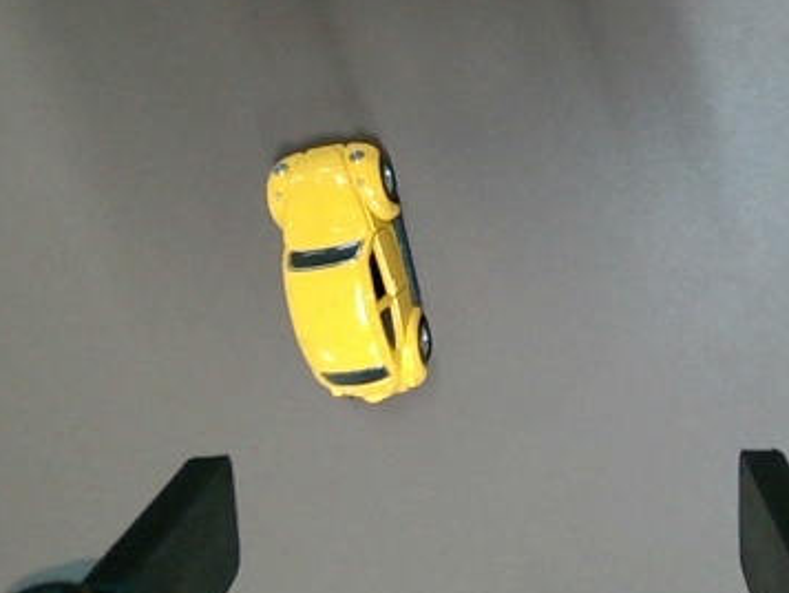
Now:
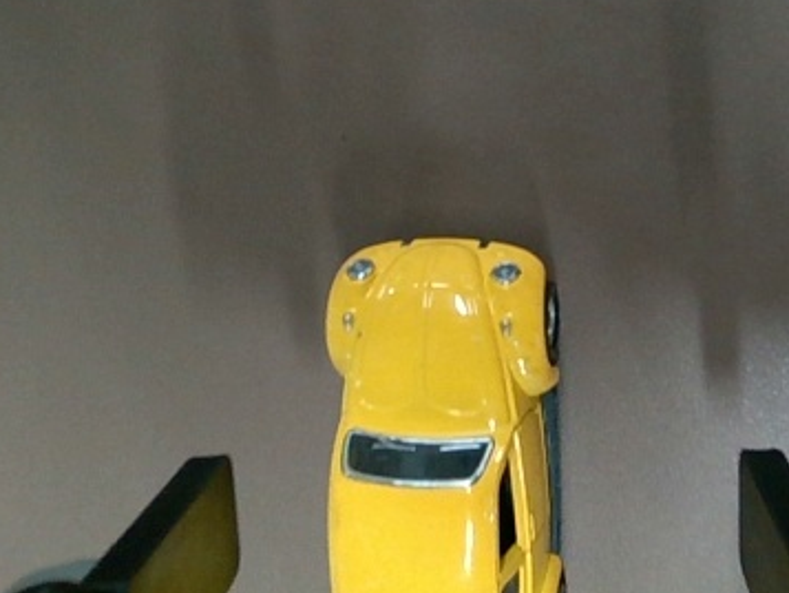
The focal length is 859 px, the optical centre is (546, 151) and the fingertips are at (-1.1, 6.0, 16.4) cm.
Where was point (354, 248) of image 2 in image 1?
[276, 159]
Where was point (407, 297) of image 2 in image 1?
[307, 179]
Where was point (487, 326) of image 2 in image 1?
[351, 186]
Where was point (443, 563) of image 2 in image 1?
[346, 303]
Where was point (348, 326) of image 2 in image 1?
[280, 199]
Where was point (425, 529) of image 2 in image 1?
[334, 288]
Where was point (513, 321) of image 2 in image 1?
[364, 181]
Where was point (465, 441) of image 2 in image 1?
[348, 243]
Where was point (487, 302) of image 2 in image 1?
[349, 173]
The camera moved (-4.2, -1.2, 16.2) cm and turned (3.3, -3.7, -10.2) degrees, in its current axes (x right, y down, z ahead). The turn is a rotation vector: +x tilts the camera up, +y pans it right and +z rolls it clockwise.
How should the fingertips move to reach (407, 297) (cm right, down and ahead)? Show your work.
Match in image 1: (307, 179)
Lens distortion: small
Corrected for the turn = (307, 179) rotated by (-3.3, 3.7, 10.2) degrees = (360, 190)
Disparity in y = 190 - 297 = -107 px
Pixels from centre = 190 - 151 = 39 px
Depth = (focal length * move down - pixels from centre * move ahead) / disparity = (859 * (-1.2) - 39 * 16.2) / (-107) = (-1030.8 - 631.8) / (-107) = -1662.6 / (-107) = 15.5 cm
Right of the camera = (x - centre x) * depth / focal length = (407 - 546) * 15.5 / 859 = -2.5 cm
Down from the camera = (y - centre y) * depth / focal length = (297 - 151) * 15.5 / 859 = 2.6 cm
Offset = (right, down, depth) - fingertips = (-2.5, 2.6, 15.5) - (-1.1, 6.0, 16.4) = (-1.4, -3.4, -0.9) cm
Between the fingers? no
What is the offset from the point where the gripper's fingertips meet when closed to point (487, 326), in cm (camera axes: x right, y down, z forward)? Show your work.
Match in image 1: (351, 186)
Lens distortion: small
Corrected for the turn = (351, 186) rotated by (-3.3, 3.7, 10.2) degrees = (400, 205)
Disparity in y = 205 - 326 = -121 px
Pixels from centre = 205 - 151 = 54 px
Depth = (focal length * move down - pixels from centre * move ahead) / disparity = (859 * (-1.2) - 54 * 16.2) / (-121) = (-1030.8 - 874.8) / (-121) = -1905.6 / (-121) = 15.7 cm
Right of the camera = (x - centre x) * depth / focal length = (487 - 546) * 15.7 / 859 = -1.1 cm
Down from the camera = (y - centre y) * depth / focal length = (326 - 151) * 15.7 / 859 = 3.2 cm
Offset = (right, down, depth) - fingertips = (-1.1, 3.2, 15.7) - (-1.1, 6.0, 16.4) = (0.0, -2.8, -0.7) cm
Between the fingers? no
